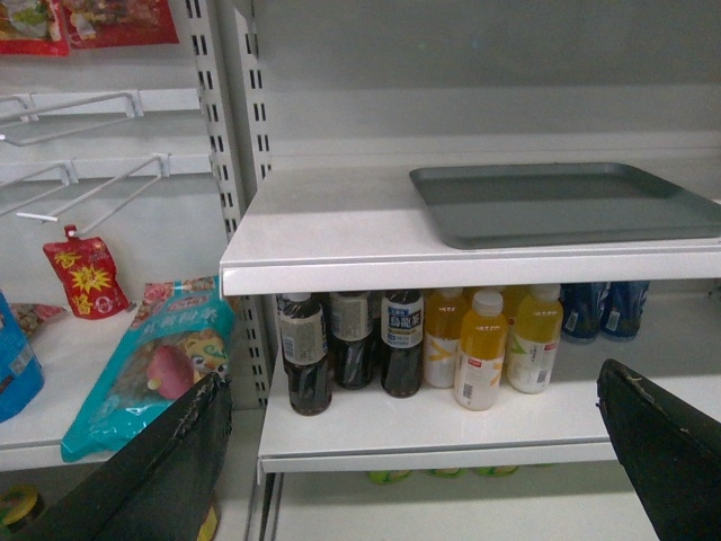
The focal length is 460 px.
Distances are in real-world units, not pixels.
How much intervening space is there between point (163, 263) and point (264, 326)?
233 mm

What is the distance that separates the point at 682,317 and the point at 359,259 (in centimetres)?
75.7

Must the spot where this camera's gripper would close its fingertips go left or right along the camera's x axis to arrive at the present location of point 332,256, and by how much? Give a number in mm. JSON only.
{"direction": "left", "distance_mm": 47}

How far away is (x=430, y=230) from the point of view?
21.10 inches

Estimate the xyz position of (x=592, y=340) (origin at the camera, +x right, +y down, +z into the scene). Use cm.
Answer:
(40.5, 11.2, 82.2)

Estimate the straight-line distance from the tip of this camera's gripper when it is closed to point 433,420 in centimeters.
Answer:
60.8

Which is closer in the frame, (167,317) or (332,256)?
(332,256)

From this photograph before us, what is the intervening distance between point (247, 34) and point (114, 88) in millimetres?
221

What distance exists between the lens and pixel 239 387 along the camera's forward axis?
40.30 inches

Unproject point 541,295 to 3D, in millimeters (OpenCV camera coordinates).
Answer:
(247, 24, 651)

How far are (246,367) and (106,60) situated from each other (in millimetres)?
628

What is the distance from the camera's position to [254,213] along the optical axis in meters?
0.599

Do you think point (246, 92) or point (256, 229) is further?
point (246, 92)

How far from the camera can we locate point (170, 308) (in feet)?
2.573

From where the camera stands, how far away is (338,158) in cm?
77.2

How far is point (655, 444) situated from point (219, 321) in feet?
2.357

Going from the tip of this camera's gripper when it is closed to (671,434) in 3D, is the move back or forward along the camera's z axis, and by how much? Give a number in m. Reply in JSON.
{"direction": "back", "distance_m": 0.021}

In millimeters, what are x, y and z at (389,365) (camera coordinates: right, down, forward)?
(31, 131, 690)

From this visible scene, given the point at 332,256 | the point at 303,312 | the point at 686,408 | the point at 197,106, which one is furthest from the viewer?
the point at 197,106

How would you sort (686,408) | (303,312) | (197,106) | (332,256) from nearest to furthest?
1. (686,408)
2. (332,256)
3. (303,312)
4. (197,106)

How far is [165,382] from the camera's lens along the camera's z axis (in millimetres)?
611

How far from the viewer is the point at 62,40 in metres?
0.633

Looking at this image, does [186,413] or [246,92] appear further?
[246,92]

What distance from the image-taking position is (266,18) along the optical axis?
66.6cm

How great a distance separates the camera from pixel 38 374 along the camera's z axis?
26.41 inches

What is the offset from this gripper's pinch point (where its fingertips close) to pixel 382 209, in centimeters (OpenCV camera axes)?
(0.9, -11.5, 50.1)

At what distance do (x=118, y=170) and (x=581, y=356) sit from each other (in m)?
0.848
